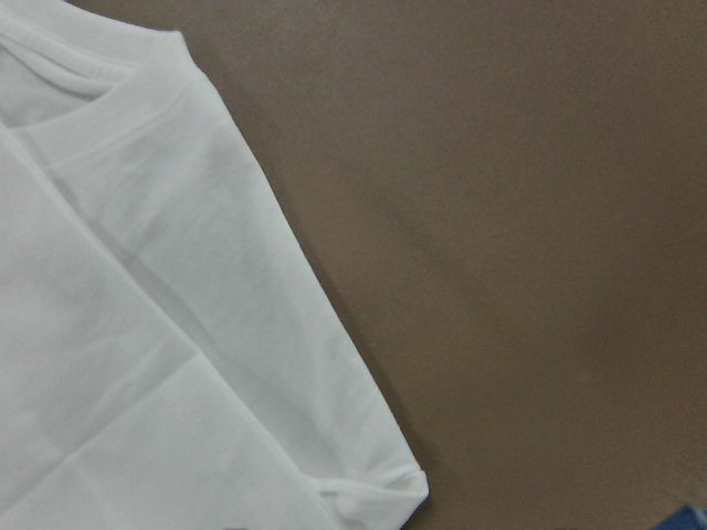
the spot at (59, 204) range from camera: 20.4 centimetres
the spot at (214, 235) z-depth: 19.8 centimetres
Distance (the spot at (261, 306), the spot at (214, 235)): 3.3 centimetres
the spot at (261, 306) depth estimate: 19.4 centimetres
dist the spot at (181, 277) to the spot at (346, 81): 10.2 centimetres
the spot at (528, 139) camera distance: 19.8 centimetres
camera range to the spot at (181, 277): 19.7 centimetres
